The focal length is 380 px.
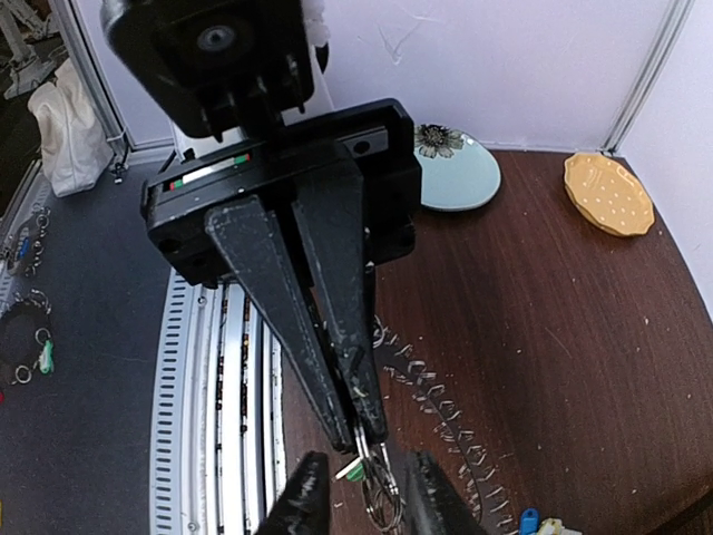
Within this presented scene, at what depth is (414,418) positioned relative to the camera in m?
0.388

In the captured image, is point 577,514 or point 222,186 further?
point 577,514

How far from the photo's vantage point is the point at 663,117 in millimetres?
537

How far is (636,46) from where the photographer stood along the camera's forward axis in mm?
500

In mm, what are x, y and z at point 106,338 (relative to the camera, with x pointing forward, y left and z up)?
(414, 335, -98)

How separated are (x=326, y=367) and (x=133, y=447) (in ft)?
1.313

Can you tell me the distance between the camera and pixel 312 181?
109 mm

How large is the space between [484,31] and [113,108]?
640 millimetres

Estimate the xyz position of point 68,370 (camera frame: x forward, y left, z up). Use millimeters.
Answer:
(384, 389, -141)

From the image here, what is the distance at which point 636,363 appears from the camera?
41.8 centimetres

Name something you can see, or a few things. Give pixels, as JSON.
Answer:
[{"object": "keyring", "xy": [384, 511]}]

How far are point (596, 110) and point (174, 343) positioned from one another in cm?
85.7

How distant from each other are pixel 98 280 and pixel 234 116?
518mm

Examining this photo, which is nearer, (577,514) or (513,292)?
(577,514)

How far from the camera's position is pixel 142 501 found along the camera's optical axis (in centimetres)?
31.4

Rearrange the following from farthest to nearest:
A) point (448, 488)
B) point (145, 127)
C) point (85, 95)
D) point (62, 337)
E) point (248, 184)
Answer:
point (145, 127) → point (85, 95) → point (62, 337) → point (248, 184) → point (448, 488)

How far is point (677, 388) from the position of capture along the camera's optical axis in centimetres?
39.5

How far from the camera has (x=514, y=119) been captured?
0.659 m
